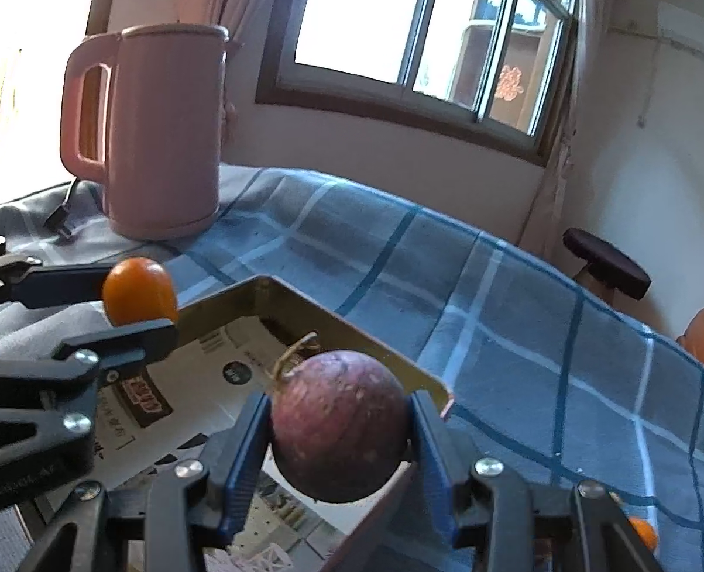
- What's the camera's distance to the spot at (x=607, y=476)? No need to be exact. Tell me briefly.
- The spot at (x=607, y=476) sits about 194 millimeters away.
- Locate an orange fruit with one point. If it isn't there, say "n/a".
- (x=138, y=292)
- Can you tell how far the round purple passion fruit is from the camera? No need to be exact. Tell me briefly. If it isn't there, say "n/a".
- Somewhere near 91 millimeters.
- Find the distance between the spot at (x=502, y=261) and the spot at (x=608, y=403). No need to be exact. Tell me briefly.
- roughly 182 millimeters
